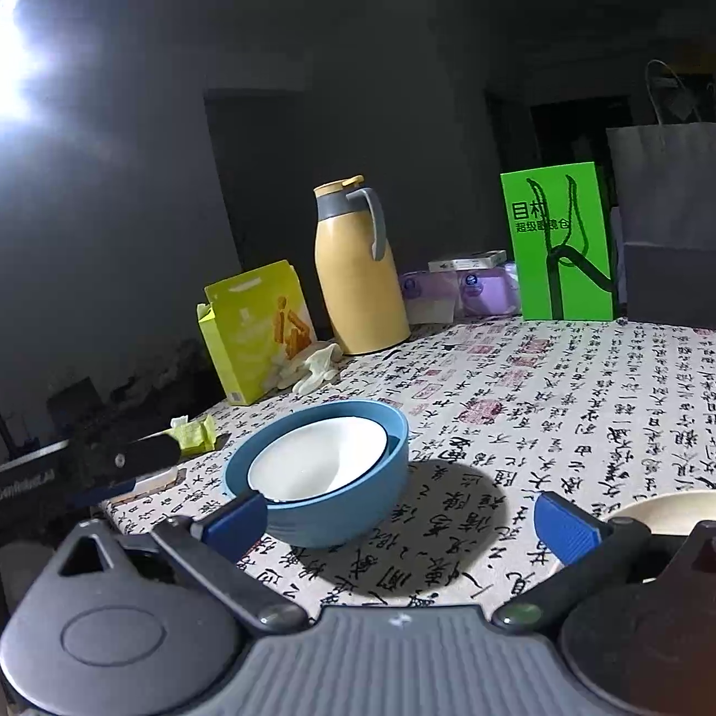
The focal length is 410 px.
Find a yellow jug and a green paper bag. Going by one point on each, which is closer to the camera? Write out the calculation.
Yellow jug: at (353, 254), depth ≈ 66.8 cm
Green paper bag: at (555, 207), depth ≈ 60.6 cm
Compare the depths: 60.6 < 66.8
Closer to the camera: green paper bag
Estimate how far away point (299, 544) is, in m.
0.275
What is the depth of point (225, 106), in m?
2.320
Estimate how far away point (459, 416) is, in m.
0.456
